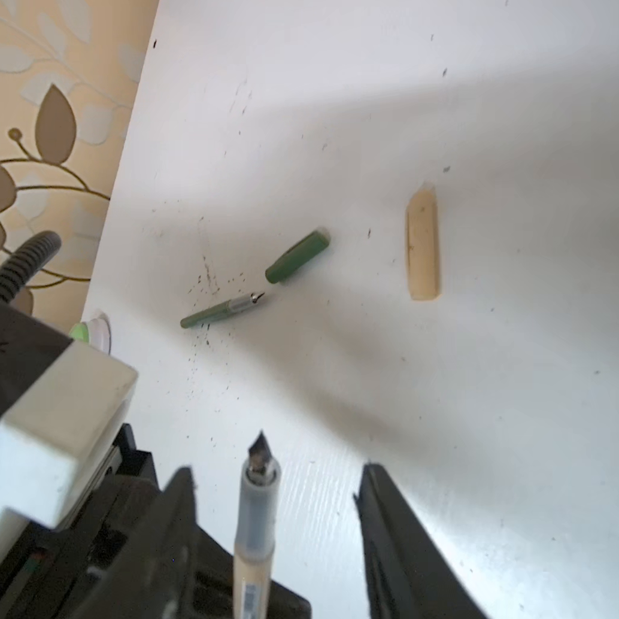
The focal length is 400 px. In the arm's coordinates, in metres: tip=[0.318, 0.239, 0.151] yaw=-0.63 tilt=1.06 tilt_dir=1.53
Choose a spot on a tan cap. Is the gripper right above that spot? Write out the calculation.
Tan cap: at (422, 243)
Going straight down, the gripper lands at: (274, 489)
Error right in the picture: about -0.013 m, after correcting for the viewing angle (in raw pixels, the point is right of the landing spot)
Error up in the picture: about 0.097 m
Picture right, in the arm's axes = (cos(yaw), sin(yaw)) = (cos(-0.63), sin(-0.63)) = (0.808, -0.589)
Picture up, in the arm's axes = (-sin(yaw), cos(yaw)) = (0.589, 0.808)
Move = error right * picture right + error up * picture up = -0.013 * (0.808, -0.589) + 0.097 * (0.589, 0.808) = (0.047, 0.086) m
New position = tip + move = (0.318, 0.239) + (0.047, 0.086) = (0.365, 0.325) m
Distance to move = sqrt(0.047^2 + 0.086^2) = 0.098 m
Lined up (within 0.02 m)? 0.098 >= 0.02, so no
